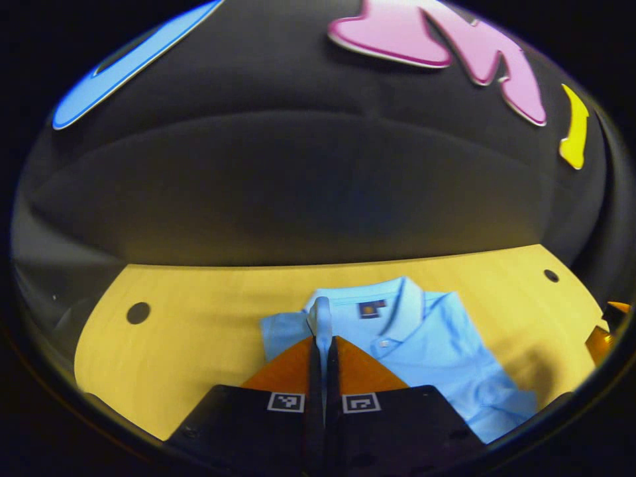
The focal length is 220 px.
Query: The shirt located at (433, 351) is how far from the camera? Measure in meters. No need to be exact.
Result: Approx. 0.19 meters
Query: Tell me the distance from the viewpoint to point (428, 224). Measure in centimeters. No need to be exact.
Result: Approx. 27 centimeters
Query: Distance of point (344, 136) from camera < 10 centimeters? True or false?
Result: False
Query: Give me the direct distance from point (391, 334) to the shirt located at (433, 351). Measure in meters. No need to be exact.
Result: Approx. 0.06 meters
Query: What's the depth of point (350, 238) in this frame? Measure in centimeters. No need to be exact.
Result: Approx. 28 centimeters
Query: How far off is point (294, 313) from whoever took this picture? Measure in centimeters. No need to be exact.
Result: Approx. 26 centimeters
